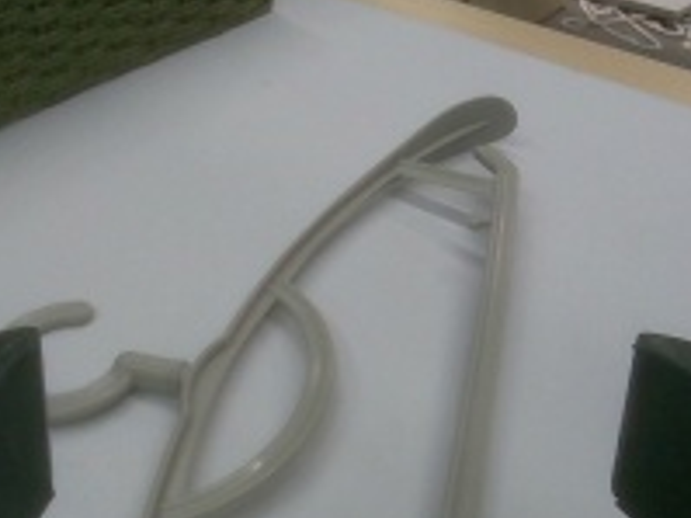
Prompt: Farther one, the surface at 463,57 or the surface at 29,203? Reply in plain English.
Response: The surface at 463,57, by depth.

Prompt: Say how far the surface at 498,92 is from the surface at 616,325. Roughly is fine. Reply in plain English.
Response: Just about 197 millimetres.

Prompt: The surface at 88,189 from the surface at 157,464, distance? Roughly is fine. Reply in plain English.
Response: About 172 millimetres, straight-line.

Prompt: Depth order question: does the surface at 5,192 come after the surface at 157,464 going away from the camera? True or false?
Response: True.

